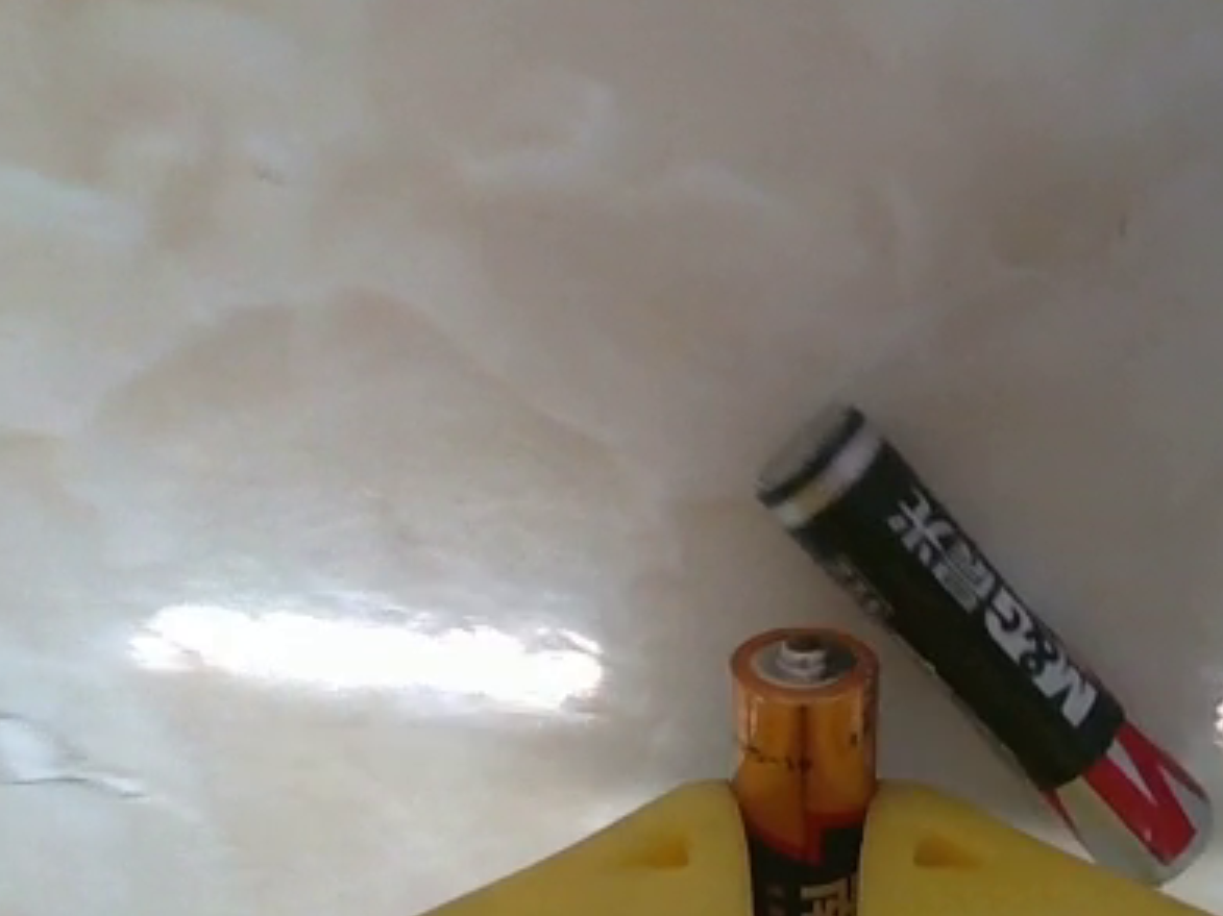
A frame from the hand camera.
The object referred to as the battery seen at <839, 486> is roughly 4.4 cm long.
